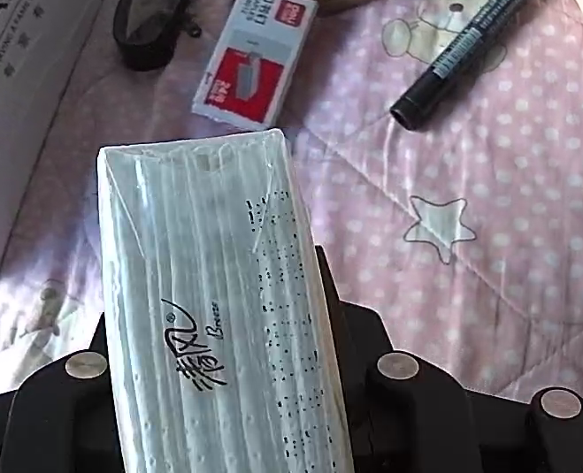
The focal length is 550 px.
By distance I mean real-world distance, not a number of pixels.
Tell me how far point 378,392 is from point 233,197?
0.040 meters

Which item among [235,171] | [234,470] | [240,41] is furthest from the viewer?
[240,41]

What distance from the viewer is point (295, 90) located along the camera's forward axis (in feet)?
0.827

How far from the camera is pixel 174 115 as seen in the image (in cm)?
26.9

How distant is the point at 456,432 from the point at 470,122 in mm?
171

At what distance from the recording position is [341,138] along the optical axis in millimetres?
237

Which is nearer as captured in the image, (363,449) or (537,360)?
(363,449)

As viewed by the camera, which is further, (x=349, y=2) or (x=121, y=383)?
(x=349, y=2)

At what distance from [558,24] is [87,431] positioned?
240 millimetres

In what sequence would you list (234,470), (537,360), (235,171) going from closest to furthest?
(234,470), (235,171), (537,360)

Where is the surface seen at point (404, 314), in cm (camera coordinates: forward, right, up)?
(20.5, 4.3, -3.1)

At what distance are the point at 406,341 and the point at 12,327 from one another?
0.655ft

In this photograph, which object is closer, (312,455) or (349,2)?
(312,455)

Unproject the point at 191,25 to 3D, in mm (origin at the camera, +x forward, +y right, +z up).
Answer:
(272, -53, 112)

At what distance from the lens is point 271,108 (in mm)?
239

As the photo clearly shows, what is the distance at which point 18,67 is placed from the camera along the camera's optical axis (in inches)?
10.62

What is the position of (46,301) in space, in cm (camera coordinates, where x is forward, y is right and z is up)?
(26.2, -12.4, -3.8)

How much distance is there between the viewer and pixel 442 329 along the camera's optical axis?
0.651ft

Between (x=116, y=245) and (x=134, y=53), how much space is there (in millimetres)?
228

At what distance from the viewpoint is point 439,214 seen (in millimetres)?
211

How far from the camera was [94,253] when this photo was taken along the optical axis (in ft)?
0.851

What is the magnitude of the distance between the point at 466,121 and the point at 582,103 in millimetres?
52

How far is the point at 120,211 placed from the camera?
0.289ft
